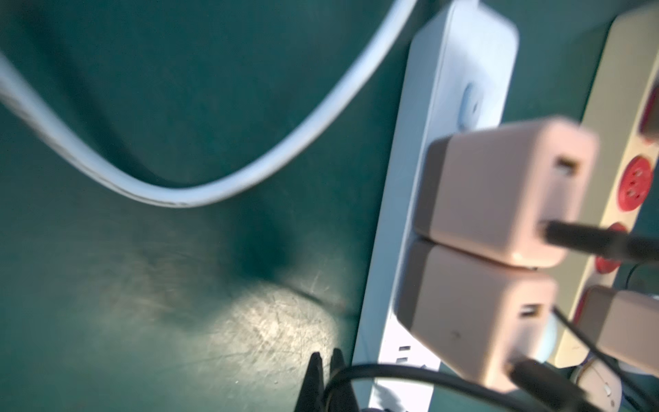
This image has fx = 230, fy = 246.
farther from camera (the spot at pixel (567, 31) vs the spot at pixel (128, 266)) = the spot at pixel (567, 31)
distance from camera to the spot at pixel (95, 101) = 8.4 cm
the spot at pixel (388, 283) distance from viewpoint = 11.5 cm
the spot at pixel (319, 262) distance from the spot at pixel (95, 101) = 11.0 cm
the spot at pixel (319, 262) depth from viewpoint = 12.5 cm
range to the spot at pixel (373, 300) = 12.5 cm
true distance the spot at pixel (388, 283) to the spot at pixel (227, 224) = 8.2 cm
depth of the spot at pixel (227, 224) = 10.6 cm
